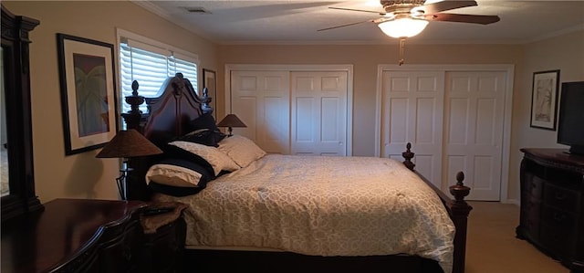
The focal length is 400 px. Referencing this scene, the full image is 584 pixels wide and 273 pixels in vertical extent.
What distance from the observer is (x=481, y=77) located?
219 inches

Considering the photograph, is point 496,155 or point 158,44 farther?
point 496,155

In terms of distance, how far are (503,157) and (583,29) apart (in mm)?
2001

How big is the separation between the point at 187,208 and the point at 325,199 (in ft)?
3.07

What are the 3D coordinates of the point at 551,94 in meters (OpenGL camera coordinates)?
(3.10, 0.50, -4.81)

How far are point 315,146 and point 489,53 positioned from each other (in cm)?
270

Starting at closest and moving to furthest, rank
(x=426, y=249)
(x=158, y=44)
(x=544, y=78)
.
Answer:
(x=426, y=249) < (x=158, y=44) < (x=544, y=78)

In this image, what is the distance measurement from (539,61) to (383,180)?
346 cm

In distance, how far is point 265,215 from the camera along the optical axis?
2691 mm

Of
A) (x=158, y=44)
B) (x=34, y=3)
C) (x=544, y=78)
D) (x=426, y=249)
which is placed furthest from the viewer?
(x=544, y=78)

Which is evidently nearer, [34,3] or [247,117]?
[34,3]

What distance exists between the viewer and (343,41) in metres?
5.46

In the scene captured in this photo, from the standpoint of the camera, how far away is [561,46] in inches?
183

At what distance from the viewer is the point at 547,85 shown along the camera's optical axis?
16.1 ft

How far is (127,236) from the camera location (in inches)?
69.4

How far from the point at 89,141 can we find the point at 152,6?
136 cm

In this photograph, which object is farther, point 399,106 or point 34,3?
point 399,106

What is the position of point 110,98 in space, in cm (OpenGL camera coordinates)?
(-126, 27, -281)

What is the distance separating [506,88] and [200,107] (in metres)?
4.14

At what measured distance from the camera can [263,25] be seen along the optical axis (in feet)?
14.0

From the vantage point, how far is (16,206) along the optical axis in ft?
5.81

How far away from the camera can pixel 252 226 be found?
106 inches

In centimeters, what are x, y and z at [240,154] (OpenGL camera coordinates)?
(-47, -17, -367)
